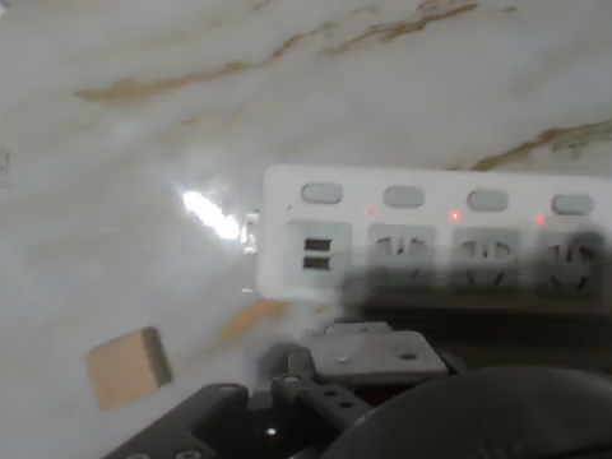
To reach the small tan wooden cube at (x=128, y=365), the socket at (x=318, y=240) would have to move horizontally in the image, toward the left.
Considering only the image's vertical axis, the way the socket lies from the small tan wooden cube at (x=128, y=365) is up.
